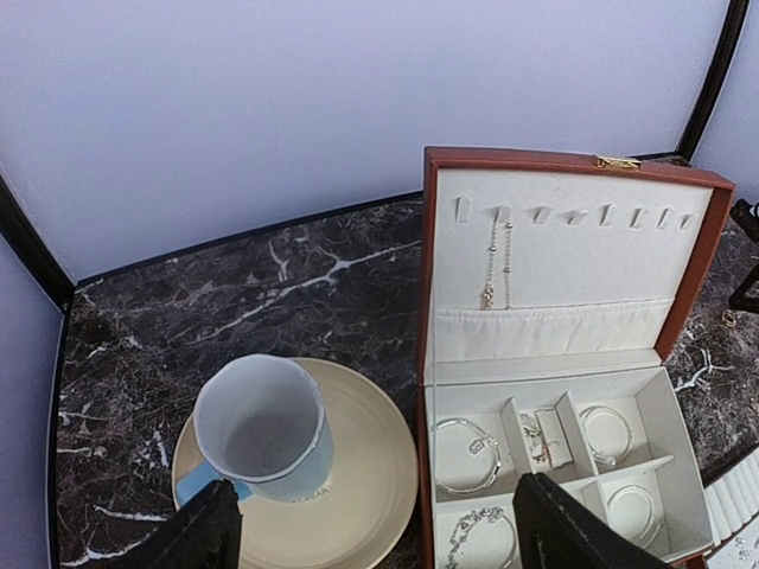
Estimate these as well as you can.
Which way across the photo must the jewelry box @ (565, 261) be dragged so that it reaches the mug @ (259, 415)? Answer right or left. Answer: left
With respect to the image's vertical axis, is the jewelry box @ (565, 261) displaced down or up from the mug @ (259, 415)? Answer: up
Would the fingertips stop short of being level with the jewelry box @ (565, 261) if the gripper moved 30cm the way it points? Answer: nope
